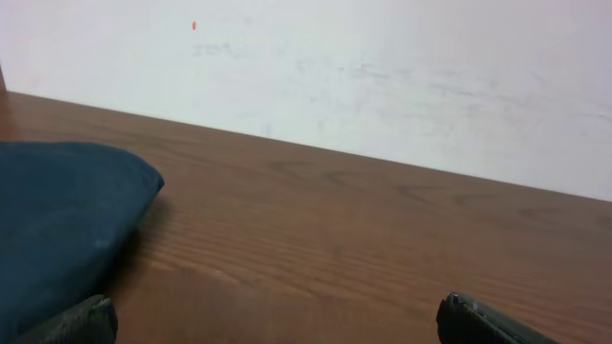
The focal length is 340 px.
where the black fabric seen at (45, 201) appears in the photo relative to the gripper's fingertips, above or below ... above
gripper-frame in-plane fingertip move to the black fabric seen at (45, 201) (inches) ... left: 6.9; down: 1.9
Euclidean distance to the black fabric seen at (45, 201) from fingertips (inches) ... 9.4
